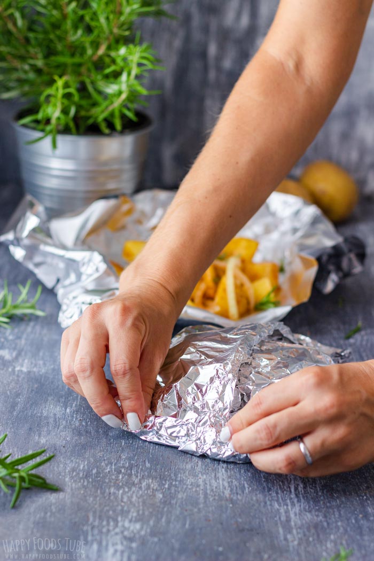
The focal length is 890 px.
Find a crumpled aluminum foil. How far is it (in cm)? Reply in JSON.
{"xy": [223, 381], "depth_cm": 60.8}
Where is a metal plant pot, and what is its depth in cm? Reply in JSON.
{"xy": [81, 166], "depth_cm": 83.6}
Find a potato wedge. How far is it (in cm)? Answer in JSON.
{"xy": [240, 248], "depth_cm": 78.7}
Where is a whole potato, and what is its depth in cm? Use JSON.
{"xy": [330, 189], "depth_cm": 95.8}
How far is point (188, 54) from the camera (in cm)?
98.7
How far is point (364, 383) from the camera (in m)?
0.571
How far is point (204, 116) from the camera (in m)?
1.022
